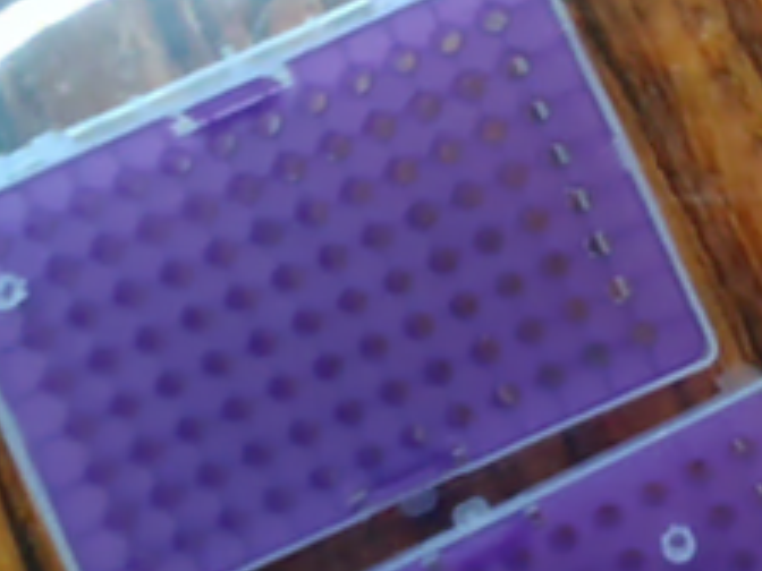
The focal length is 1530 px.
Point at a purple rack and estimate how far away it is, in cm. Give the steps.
Pixel: (328, 287)
Endpoints: (9, 429), (626, 151)
Size in pixels = √((626 - 9)² + (429 - 151)²) = 677 px
True size ≈ 12.0 cm
Depth = focal length · true size / size in pixels = 1530 · 12.0 / 677 = 27.1 cm
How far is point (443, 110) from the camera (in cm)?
27.4
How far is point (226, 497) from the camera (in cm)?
27.1
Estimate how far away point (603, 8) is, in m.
0.32
